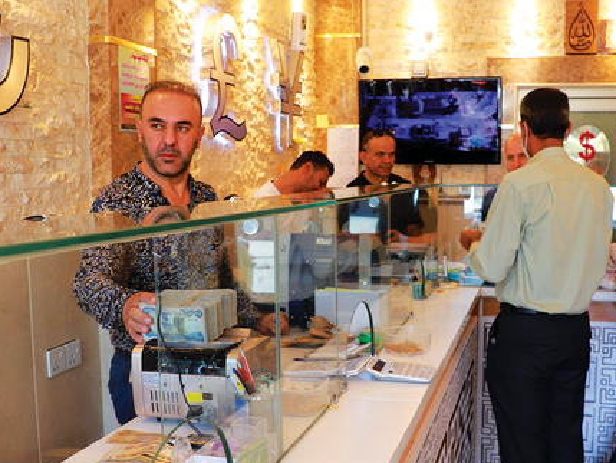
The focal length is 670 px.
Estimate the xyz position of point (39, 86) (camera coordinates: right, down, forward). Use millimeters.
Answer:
(-1094, -589, 2875)

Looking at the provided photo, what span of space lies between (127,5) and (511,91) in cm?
388

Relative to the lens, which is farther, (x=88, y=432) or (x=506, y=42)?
(x=506, y=42)

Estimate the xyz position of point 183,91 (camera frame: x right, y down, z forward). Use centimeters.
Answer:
(-42, -47, 233)

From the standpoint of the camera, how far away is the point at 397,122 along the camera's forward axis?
6296 millimetres

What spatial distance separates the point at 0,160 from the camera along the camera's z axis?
2684 mm

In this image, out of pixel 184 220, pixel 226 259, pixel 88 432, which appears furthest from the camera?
pixel 88 432

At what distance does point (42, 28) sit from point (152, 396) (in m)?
1.97

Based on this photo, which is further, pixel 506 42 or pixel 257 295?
pixel 506 42

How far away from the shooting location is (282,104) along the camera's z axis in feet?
18.1

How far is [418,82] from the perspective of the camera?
6.23 meters

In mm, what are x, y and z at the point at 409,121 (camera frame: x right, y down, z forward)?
(956, -1026, 6279)

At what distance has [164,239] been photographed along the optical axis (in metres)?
1.28

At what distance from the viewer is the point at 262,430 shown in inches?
52.1

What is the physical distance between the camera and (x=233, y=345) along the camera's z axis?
4.31 ft

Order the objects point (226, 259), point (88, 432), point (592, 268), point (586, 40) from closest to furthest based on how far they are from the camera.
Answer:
point (226, 259)
point (592, 268)
point (88, 432)
point (586, 40)

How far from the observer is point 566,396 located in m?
2.43

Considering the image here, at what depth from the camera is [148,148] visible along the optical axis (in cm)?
227

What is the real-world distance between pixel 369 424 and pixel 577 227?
1.16 metres

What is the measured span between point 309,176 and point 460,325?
151 cm

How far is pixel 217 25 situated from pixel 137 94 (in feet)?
3.81

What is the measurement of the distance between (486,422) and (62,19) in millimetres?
2757
